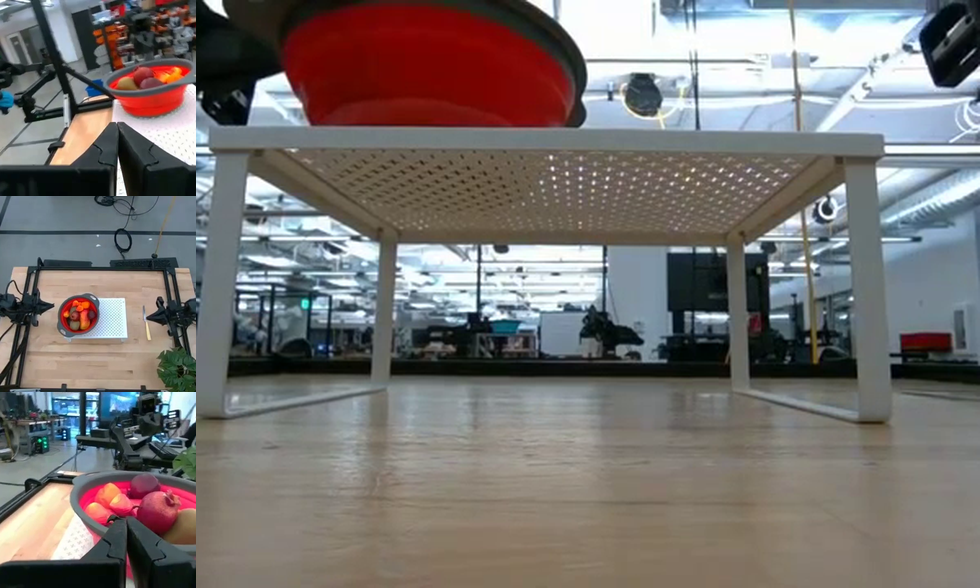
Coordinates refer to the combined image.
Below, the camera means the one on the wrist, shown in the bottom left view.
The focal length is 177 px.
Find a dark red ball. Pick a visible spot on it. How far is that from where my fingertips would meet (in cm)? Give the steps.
Where the fingertips would meet: pixel (124, 522), depth ~ 11.0 cm
Dark red ball: pixel (157, 512), depth ~ 19.3 cm
Forward = object depth - fingertip depth = 19.3 - 11.0 = 8.3 cm
Right of the fingertips ~ 4.4 cm
Down from the fingertips ~ 0.4 cm
Distance = sqrt(forward**2 + right**2 + down**2) = sqrt(8.3**2 + 4.4**2 + 0.4**2) = 9.4 cm
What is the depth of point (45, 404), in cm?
556.7
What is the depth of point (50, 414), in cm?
584.2
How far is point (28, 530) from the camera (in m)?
0.496
